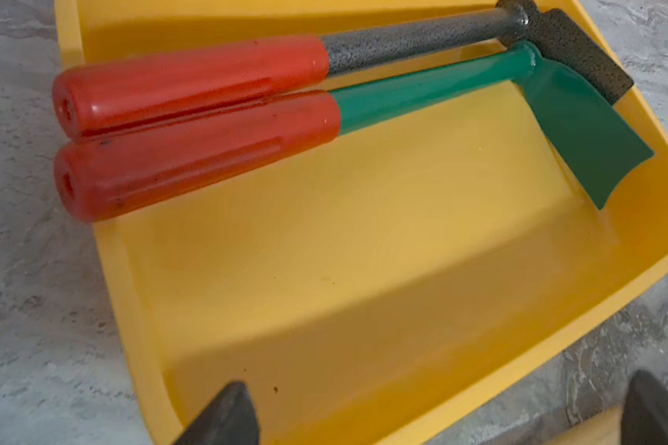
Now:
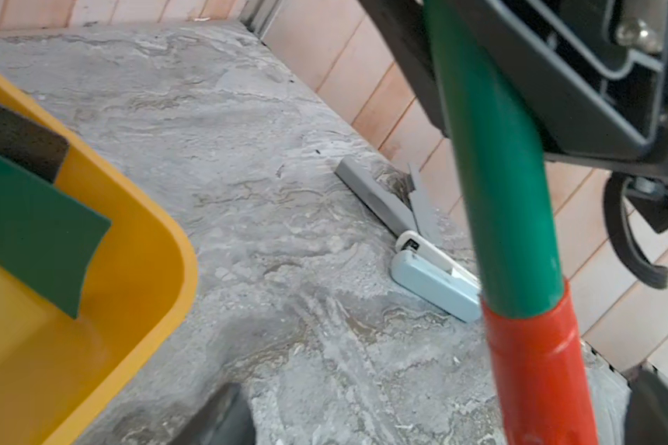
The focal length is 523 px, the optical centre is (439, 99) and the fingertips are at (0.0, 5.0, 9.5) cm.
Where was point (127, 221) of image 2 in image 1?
[657, 157]
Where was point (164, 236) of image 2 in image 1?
out of view
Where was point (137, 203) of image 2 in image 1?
[667, 145]
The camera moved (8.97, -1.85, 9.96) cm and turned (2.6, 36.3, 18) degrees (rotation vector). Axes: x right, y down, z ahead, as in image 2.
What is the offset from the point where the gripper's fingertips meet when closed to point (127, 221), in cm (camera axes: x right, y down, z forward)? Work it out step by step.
Same point in image 1: (657, 157)
Lens distortion: small
Corrected for the turn = (657, 157) rotated by (-2.6, -36.3, -18) degrees = (328, 162)
Disparity in x = 328 - 127 = 201 px
Pixels from centre = 328 - 439 = -111 px
Depth = (focal length * move right - pixels from centre * move ahead) / disparity = (523 * 8.97 - (-111) * 9.96) / 201 = (4691.31 - (-1105.56)) / 201 = 5796.87 / 201 = 28.8 cm
Right of the camera ≈ -17.1 cm
Down from the camera ≈ 6.3 cm
From the fingertips = (right, down, depth) - fingertips = (-17.1, 6.3, 28.8) - (0.0, 5.0, 9.5) = (-17.1, 1.3, 19.3) cm
Between the fingers? no
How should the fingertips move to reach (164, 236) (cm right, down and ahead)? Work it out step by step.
Same point in image 1: out of view, so can't triangulate
Estimated depth ≈ 29.2 cm
Right of the camera ≈ -15.3 cm
Down from the camera ≈ 7.1 cm
From the fingertips = (right, down, depth) - fingertips = (-15.3, 7.1, 29.2) - (0.0, 5.0, 9.5) = (-15.3, 2.1, 19.7) cm
Between the fingers? no
